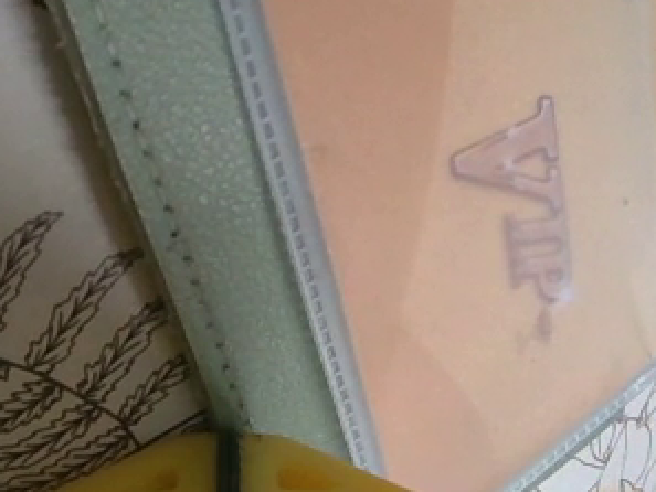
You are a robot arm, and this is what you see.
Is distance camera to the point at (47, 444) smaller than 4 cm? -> No
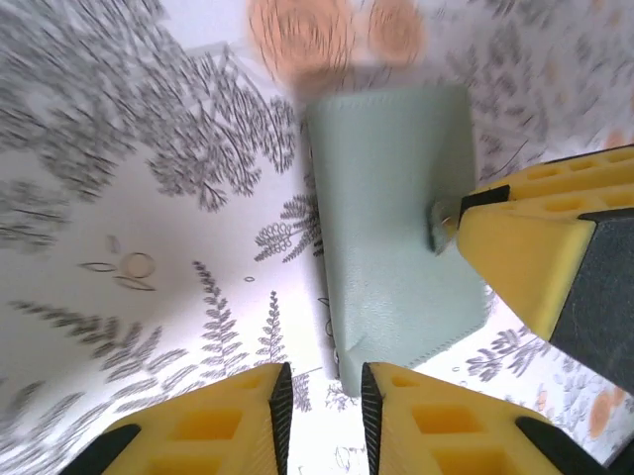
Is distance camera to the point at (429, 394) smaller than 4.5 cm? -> No
